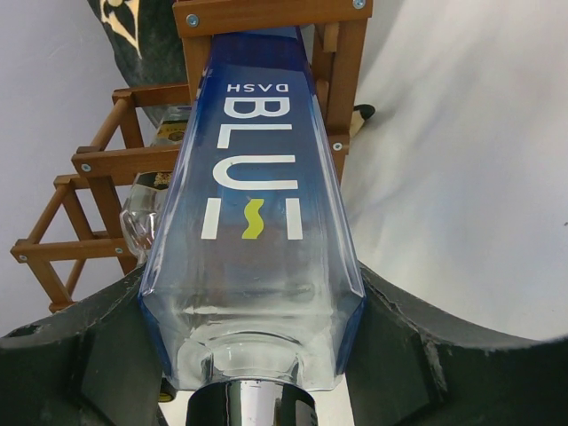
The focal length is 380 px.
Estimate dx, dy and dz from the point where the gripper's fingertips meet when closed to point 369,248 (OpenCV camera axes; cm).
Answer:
(8.7, 1.4, 19.8)

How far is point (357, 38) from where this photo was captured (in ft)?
0.847

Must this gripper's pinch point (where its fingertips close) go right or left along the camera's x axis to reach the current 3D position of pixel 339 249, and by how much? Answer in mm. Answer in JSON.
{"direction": "right", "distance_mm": 27}

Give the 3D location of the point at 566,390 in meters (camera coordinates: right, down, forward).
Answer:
(0.030, 0.019, 0.043)

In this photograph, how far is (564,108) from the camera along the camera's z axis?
280 millimetres

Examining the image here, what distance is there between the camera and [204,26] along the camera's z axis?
24.2cm

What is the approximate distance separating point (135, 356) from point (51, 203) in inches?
16.23

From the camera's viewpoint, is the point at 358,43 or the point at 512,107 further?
the point at 512,107

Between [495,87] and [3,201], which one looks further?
[3,201]

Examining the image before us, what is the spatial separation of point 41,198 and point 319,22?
64.0 centimetres

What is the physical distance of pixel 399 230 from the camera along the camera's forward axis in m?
0.332

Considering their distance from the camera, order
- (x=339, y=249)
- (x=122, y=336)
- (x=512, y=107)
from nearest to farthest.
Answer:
(x=122, y=336)
(x=339, y=249)
(x=512, y=107)

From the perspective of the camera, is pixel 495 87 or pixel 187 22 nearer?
pixel 187 22

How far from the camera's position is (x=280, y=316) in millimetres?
96

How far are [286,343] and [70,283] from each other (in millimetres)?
459

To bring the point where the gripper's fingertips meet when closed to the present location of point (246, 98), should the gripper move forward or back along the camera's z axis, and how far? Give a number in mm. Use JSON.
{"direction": "forward", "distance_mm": 27}

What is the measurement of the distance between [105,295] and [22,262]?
1.215 feet

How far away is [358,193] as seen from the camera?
0.399m

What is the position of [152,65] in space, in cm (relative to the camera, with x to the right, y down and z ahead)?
(-17.5, -19.5, 49.6)

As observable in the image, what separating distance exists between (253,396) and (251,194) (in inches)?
2.31

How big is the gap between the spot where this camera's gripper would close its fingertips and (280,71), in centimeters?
10.7

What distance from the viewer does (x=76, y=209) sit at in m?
0.474

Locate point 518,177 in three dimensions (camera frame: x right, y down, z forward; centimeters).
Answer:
(16.3, -2.4, 27.7)

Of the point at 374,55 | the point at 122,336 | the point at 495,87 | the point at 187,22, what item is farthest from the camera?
the point at 374,55

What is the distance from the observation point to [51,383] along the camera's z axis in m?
0.056

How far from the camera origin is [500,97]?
327 millimetres

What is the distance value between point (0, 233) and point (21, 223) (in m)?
0.037
